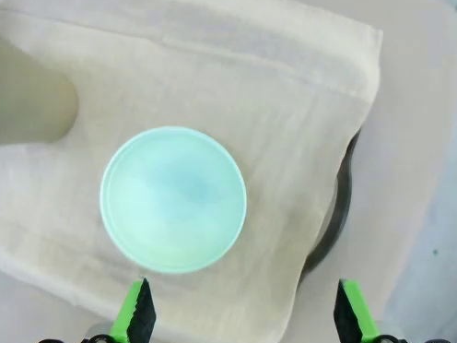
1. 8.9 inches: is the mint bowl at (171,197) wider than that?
nope
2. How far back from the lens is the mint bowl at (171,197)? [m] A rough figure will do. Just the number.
0.27
